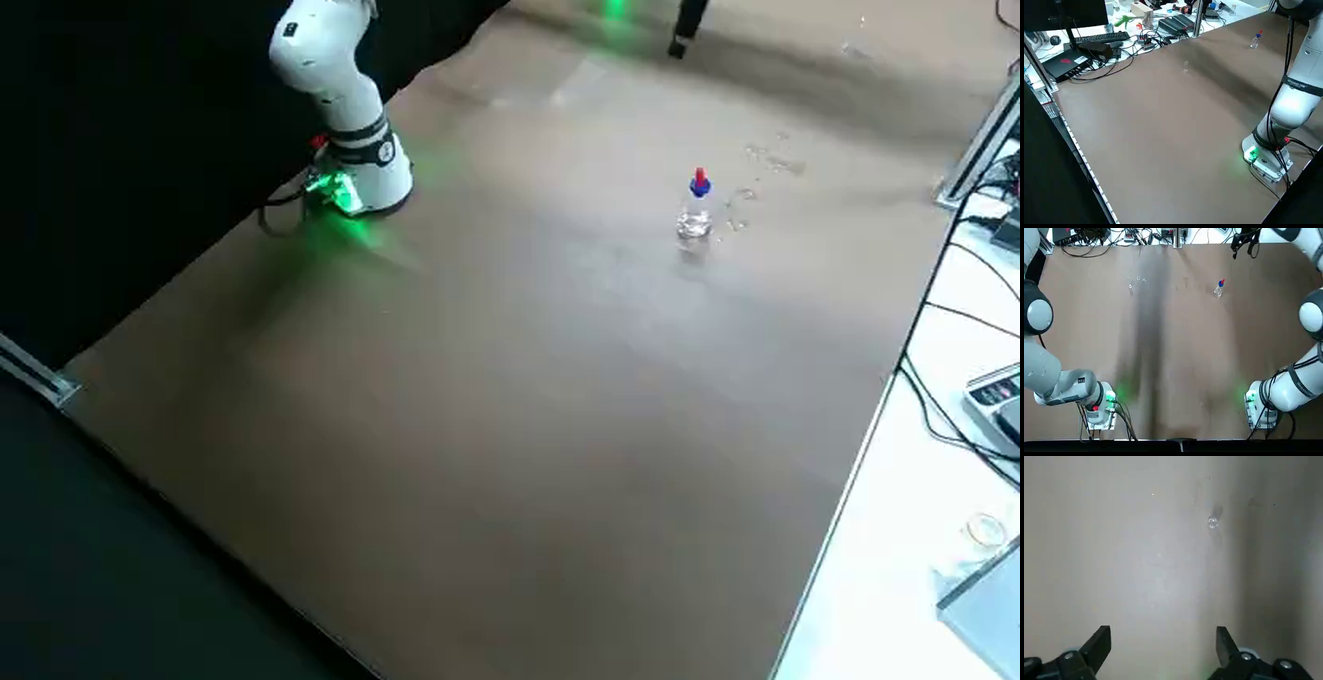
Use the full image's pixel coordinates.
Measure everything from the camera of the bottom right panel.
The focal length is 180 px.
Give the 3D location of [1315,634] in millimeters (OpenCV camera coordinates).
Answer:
(437, 199, 555)

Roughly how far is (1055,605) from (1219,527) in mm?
628

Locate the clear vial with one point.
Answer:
(1213,522)

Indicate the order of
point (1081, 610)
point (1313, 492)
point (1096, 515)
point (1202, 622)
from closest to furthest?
1. point (1313, 492)
2. point (1096, 515)
3. point (1202, 622)
4. point (1081, 610)

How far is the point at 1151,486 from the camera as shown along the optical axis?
509 millimetres

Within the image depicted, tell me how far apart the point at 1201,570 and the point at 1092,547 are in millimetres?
352

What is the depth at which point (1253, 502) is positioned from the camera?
19.08 inches

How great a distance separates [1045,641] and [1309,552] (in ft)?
3.153

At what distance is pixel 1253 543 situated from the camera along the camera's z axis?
51.2 cm

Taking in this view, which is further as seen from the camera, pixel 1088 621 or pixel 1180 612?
pixel 1088 621

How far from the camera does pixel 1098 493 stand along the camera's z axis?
0.534 metres

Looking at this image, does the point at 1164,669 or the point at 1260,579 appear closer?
the point at 1260,579

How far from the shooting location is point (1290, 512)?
479 mm

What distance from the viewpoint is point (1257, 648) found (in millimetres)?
592

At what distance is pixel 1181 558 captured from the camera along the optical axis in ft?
1.807

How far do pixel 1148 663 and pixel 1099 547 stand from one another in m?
0.449

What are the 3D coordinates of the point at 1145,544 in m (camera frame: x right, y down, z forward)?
(-0.087, -0.080, 0.554)

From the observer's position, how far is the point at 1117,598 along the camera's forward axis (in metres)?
0.614
